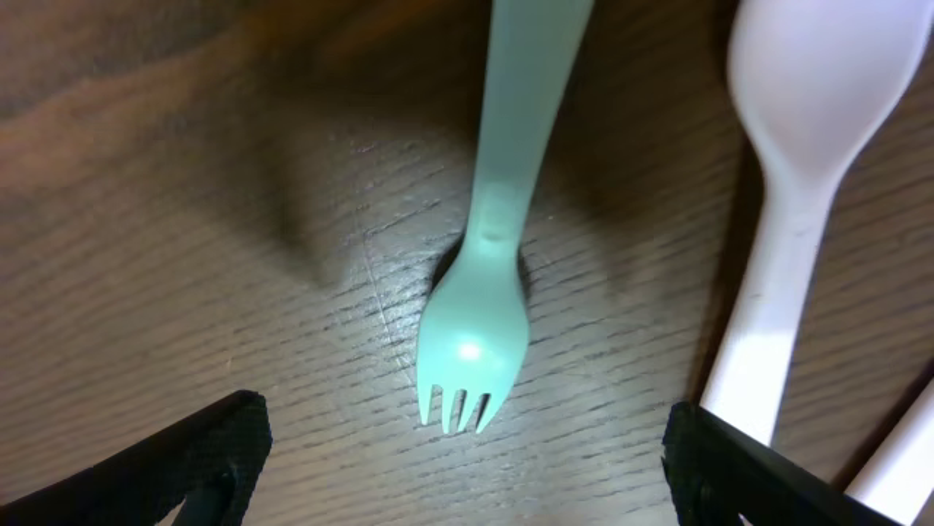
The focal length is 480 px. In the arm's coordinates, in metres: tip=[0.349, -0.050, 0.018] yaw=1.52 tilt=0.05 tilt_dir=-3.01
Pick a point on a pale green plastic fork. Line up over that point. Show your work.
Pale green plastic fork: at (482, 294)
Spot straight below the gripper: (463, 376)
Offset right in the image ~ 0.004 m
Offset up in the image ~ 0.021 m
Image right, in the arm's axes = (cos(yaw), sin(yaw)) = (cos(1.52), sin(1.52)) = (0.051, 0.999)
Image up, in the arm's axes = (-sin(yaw), cos(yaw)) = (-0.999, 0.051)
Move = offset right * image right + offset up * image up = 0.004 * (0.051, 0.999) + 0.021 * (-0.999, 0.051) = (-0.021, 0.005) m
Target = tip + move = (0.349, -0.050) + (-0.021, 0.005) = (0.328, -0.045) m
Length of the move = sqrt((-0.021)**2 + 0.005**2) = 0.022 m
Lined up to begin with (within 0.02 m)? 0.022 >= 0.02, so no
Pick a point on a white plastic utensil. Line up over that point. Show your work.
White plastic utensil: at (803, 176)
Spot straight below the gripper: (463, 376)
Offset right in the image ~ 0.070 m
Offset up in the image ~ 0.049 m
Image right, in the arm's axes = (cos(yaw), sin(yaw)) = (cos(1.52), sin(1.52)) = (0.051, 0.999)
Image up, in the arm's axes = (-sin(yaw), cos(yaw)) = (-0.999, 0.051)
Move = offset right * image right + offset up * image up = 0.070 * (0.051, 0.999) + 0.049 * (-0.999, 0.051) = (-0.045, 0.072) m
Target = tip + move = (0.349, -0.050) + (-0.045, 0.072) = (0.304, 0.022) m
Length of the move = sqrt((-0.045)**2 + 0.072**2) = 0.085 m
Lined up to begin with (within 0.02 m)? 0.085 >= 0.02, so no
